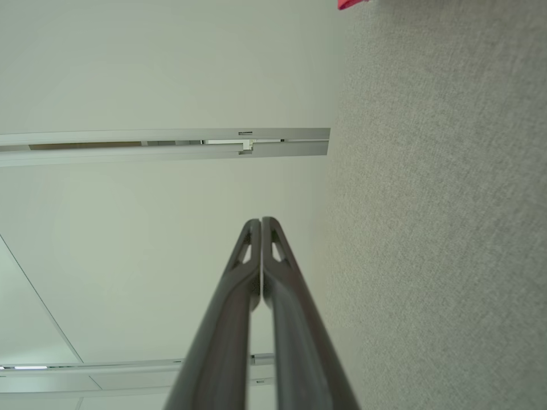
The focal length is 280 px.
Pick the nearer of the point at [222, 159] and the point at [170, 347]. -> the point at [222, 159]
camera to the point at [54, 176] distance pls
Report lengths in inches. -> 28.4 in
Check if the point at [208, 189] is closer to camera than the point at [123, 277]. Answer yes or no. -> yes
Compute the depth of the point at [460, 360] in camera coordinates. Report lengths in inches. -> 6.8 in
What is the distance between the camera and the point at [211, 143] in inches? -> 28.7 in
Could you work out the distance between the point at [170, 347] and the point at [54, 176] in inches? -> 33.8 in
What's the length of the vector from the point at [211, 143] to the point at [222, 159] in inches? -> 2.1 in
